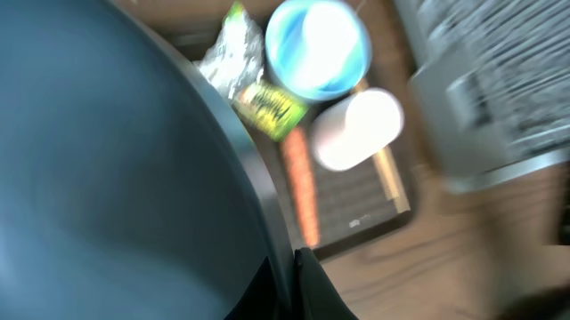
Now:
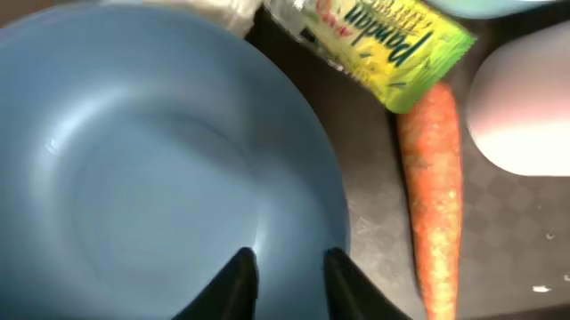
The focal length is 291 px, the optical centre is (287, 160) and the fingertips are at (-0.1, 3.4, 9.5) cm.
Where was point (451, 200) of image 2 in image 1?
[306, 178]
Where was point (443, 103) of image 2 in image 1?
[298, 135]
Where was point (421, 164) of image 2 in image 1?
[291, 162]
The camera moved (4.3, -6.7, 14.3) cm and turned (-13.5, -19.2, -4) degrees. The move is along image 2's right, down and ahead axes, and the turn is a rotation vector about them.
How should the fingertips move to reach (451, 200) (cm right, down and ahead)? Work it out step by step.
Same point in image 1: (306, 178)
Lens distortion: small
Corrected for the turn = (306, 178) rotated by (13.5, 19.2, 4) degrees = (413, 112)
Disparity in y = 112 − 200 = -88 px
Pixels from centre = 112 − 160 = -48 px
Depth = (focal length × move down − pixels from centre × move ahead) ÷ disparity = (291 × (-6.7) − (-48) × 14.3) ÷ (-88) = (-1949.7 − (-686.4)) ÷ (-88) = -1263.3 ÷ (-88) = 14.4 cm
Right of the camera = (x − centre x) × depth ÷ focal length = (451 − 287) × 14.4 ÷ 291 = 8.1 cm
Down from the camera = (y − centre y) × depth ÷ focal length = (200 − 160) × 14.4 ÷ 291 = 2.0 cm
Offset = (right, down, depth) − fingertips = (8.1, 2.0, 14.4) − (-0.1, 3.4, 9.5) = (8.2, -1.4, 4.9) cm
Would the fingertips close on that exact spot? no
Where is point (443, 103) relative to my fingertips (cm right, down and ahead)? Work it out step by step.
Same point in image 1: (298, 135)
Lens distortion: small
Corrected for the turn = (298, 135) rotated by (13.5, 19.2, 4) degrees = (409, 62)
Disparity in y = 62 − 103 = -41 px
Pixels from centre = 62 − 160 = -98 px
Depth = (focal length × move down − pixels from centre × move ahead) ÷ disparity = (291 × (-6.7) − (-98) × 14.3) ÷ (-41) = (-1949.7 − (-1401.4)) ÷ (-41) = -548.3 ÷ (-41) = 13.4 cm
Right of the camera = (x − centre x) × depth ÷ focal length = (443 − 287) × 13.4 ÷ 291 = 7.2 cm
Down from the camera = (y − centre y) × depth ÷ focal length = (103 − 160) × 13.4 ÷ 291 = -2.6 cm
Offset = (right, down, depth) − fingertips = (7.2, -2.6, 13.4) − (-0.1, 3.4, 9.5) = (7.3, -6.0, 3.9) cm
Would the fingertips close on that exact spot? no
